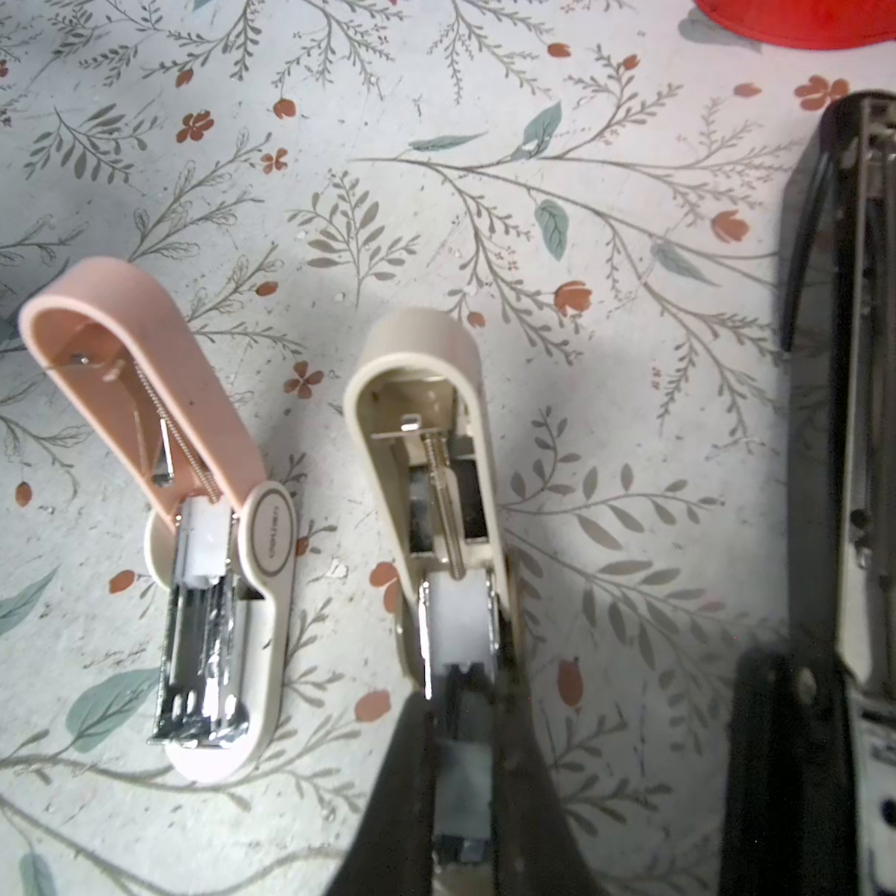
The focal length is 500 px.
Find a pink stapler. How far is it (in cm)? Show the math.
Pixel: (107, 334)
Edge pixels: (105, 257), (261, 747)
Span in the image = sqrt((261 - 105)^2 + (747 - 257)^2) = 514 px
Actual span: about 10.7 cm
Depth = focal length * actual span / span in the image = 500 * 10.7 / 514 = 10.4 cm
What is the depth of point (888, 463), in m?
0.105
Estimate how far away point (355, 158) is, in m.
0.190
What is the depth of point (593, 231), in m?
0.164
